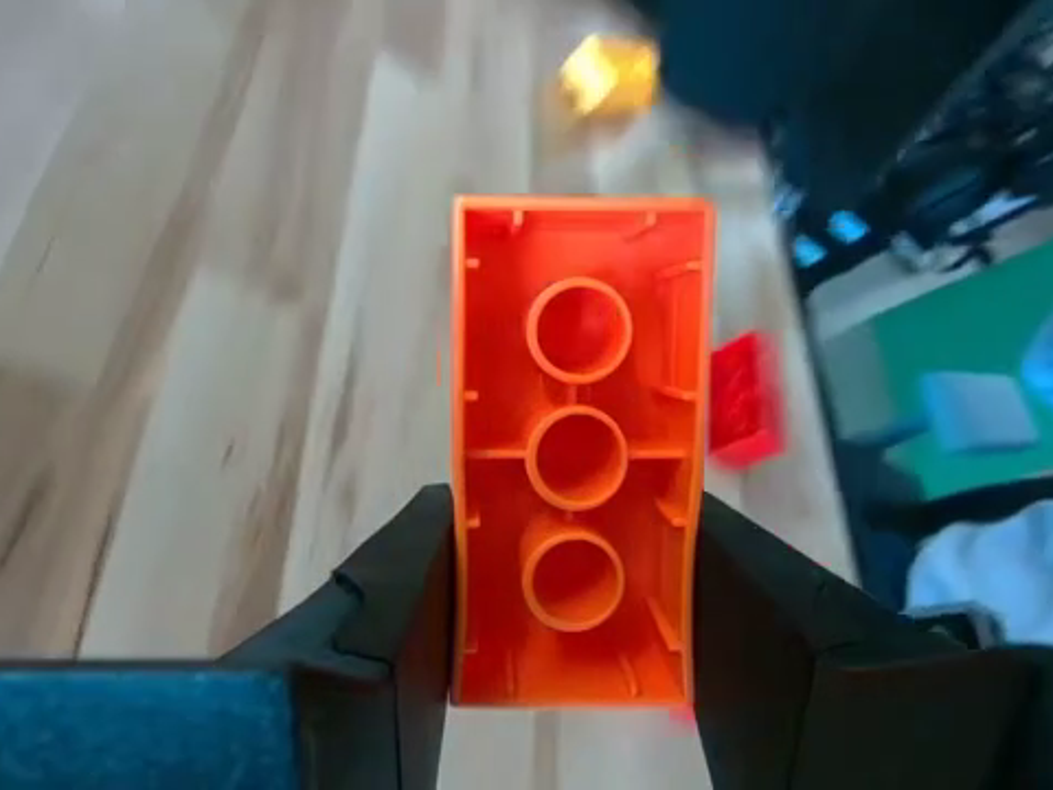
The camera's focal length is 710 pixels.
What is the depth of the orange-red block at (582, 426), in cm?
8.7
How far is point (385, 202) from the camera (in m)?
0.272
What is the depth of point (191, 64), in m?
0.241
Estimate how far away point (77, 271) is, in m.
0.191
